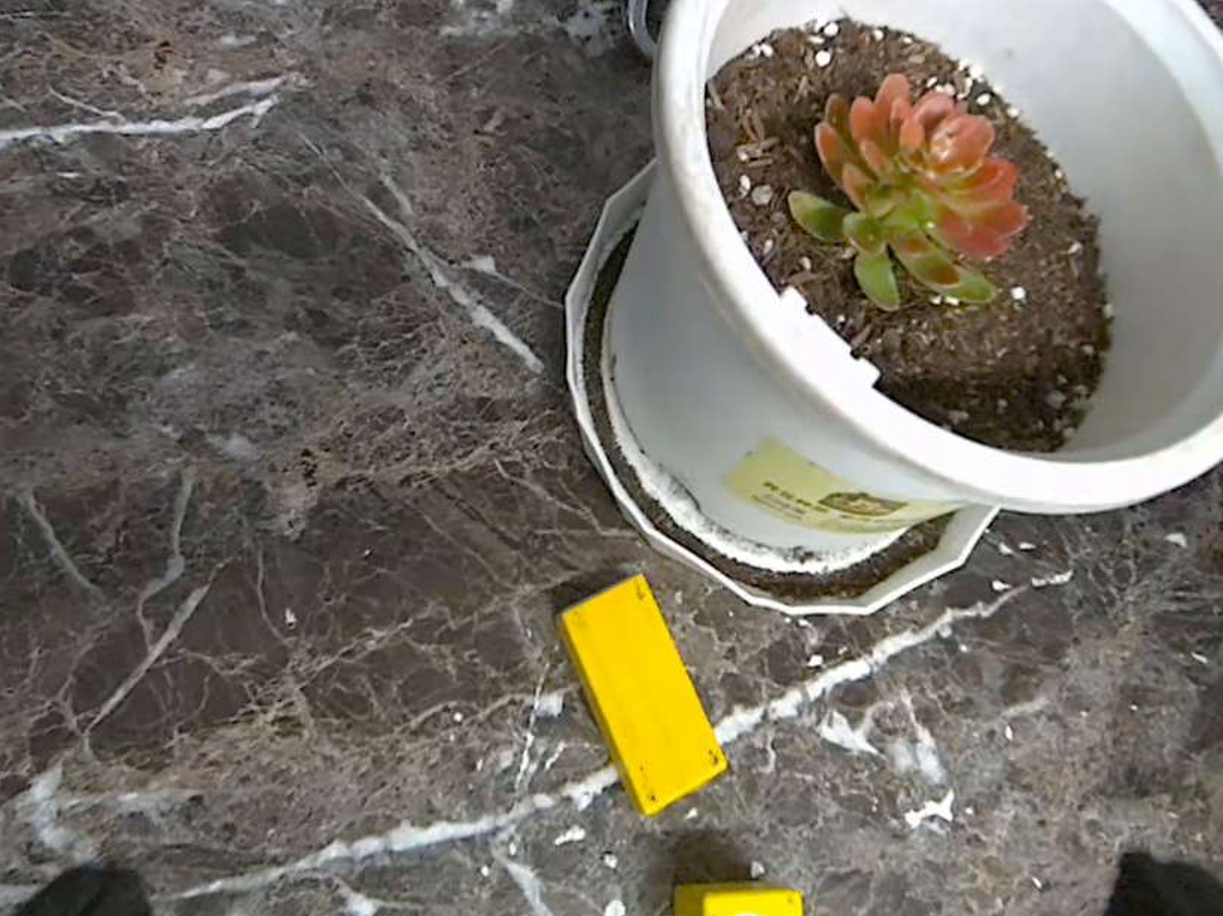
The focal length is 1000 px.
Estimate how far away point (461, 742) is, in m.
0.29
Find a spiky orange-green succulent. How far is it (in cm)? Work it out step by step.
Position in the image: (934, 213)
Opposite edges: (868, 299), (954, 99)
Apparent size = √((954 - 868)² + (299 - 99)²) = 218 px
Real size ≈ 5.5 cm
Distance from the camera = focal length · real size / apparent size = 1000 · 5.5 / 218 = 25.2 cm
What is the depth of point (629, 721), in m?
0.29
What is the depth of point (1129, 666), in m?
0.35
